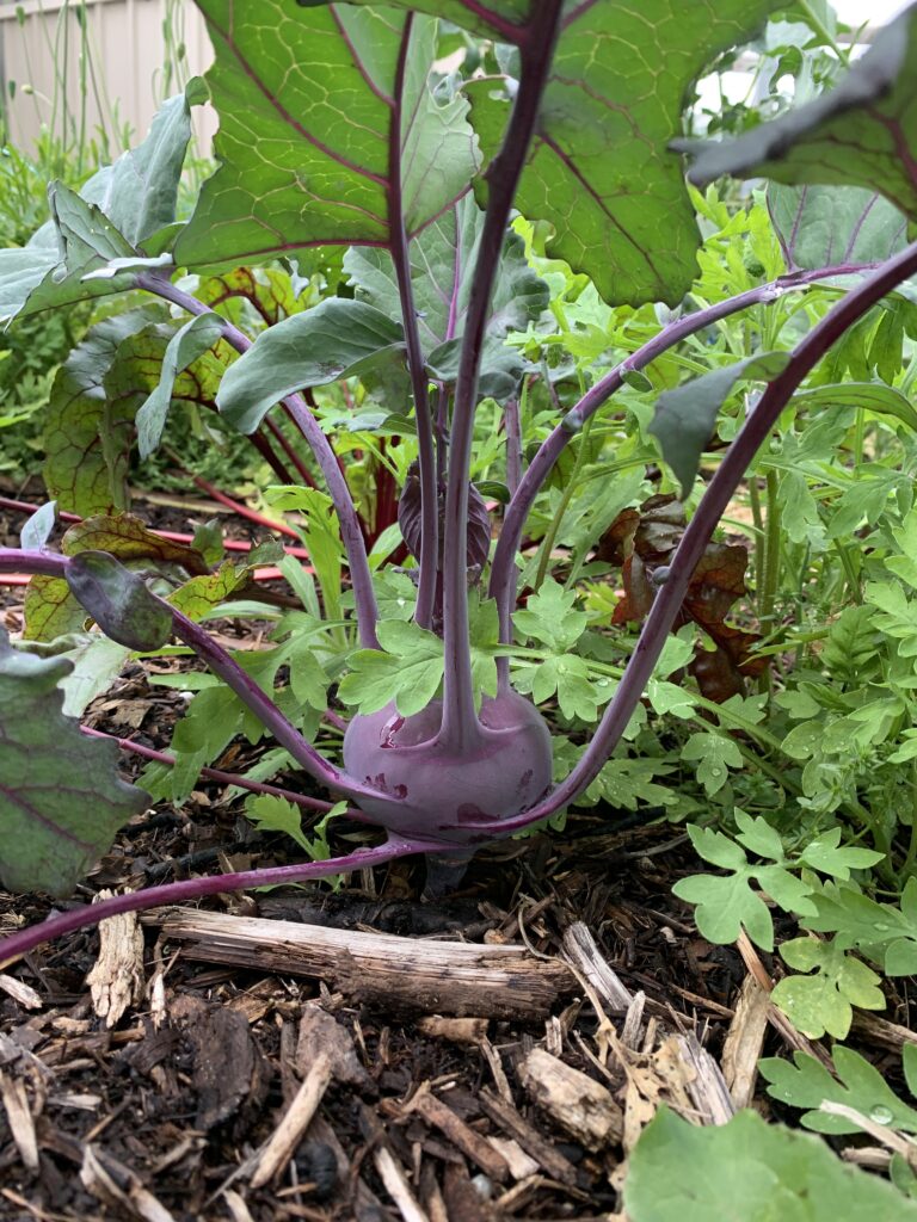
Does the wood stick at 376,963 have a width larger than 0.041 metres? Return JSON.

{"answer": false}

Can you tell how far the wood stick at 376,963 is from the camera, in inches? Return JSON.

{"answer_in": 16.9}

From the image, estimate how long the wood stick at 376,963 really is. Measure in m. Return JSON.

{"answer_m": 0.125}

